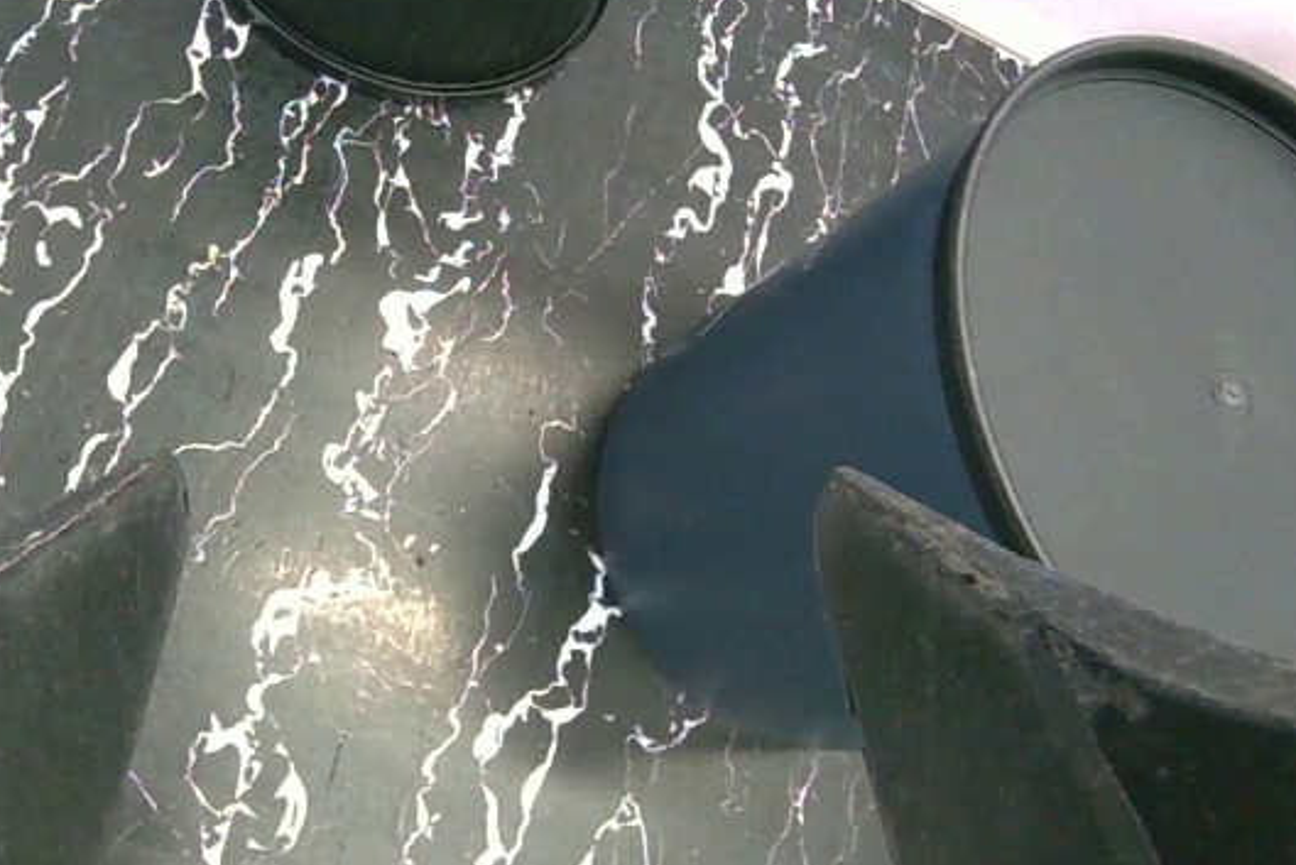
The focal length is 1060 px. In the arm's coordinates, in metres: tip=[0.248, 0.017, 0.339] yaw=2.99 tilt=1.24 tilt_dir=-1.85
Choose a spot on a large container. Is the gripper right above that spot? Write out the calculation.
Large container: at (1130, 336)
Where the gripper would land: (237, 640)
Gap right in the picture ~ 0.211 m
Gap up in the picture ~ 0.071 m
Picture right, in the arm's axes = (cos(yaw), sin(yaw)) = (cos(2.99), sin(2.99)) = (-0.989, 0.151)
Picture up, in the arm's axes = (-sin(yaw), cos(yaw)) = (-0.151, -0.989)
Move = gap right * picture right + gap up * picture up = 0.211 * (-0.989, 0.151) + 0.071 * (-0.151, -0.989) = (-0.219, -0.038) m
Target = tip + move = (0.248, 0.017) + (-0.219, -0.038) = (0.029, -0.021) m
Distance to move = sqrt((-0.219)**2 + (-0.038)**2) = 0.222 m
Lined up (within 0.02 m)? 0.222 >= 0.02, so no
